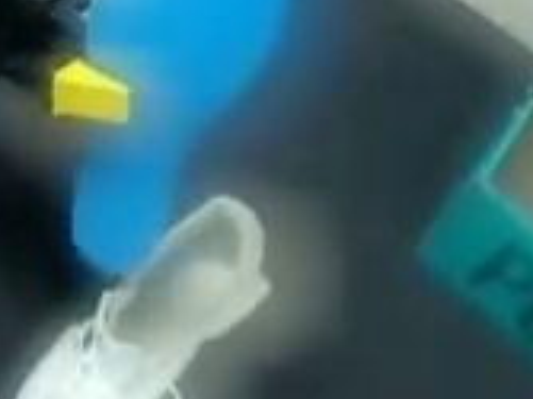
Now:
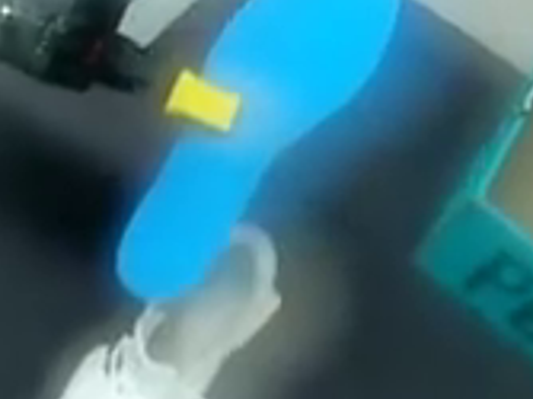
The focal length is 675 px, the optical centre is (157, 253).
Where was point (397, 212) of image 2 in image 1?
[400, 199]
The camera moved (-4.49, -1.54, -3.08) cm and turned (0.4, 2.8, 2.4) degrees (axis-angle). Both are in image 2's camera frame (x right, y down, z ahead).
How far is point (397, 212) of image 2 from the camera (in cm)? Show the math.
Match in image 1: (400, 199)
Lens distortion: too large to triangulate
Depth by eye ~ 66.8 cm
